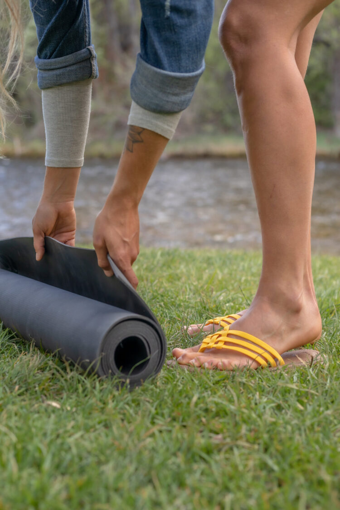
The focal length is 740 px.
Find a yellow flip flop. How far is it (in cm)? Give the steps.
Location: (254, 350)
Edge pixels: (169, 360), (321, 359)
Size in the image = √((321 - 169)² + (360 - 359)²) = 152 px
True size ≈ 24.5 cm
Distance from the camera = focal length × true size / size in the image = 740 × 24.5 / 152 = 119.3 cm
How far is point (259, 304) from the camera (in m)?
1.21
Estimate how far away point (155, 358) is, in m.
1.11
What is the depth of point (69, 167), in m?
1.37
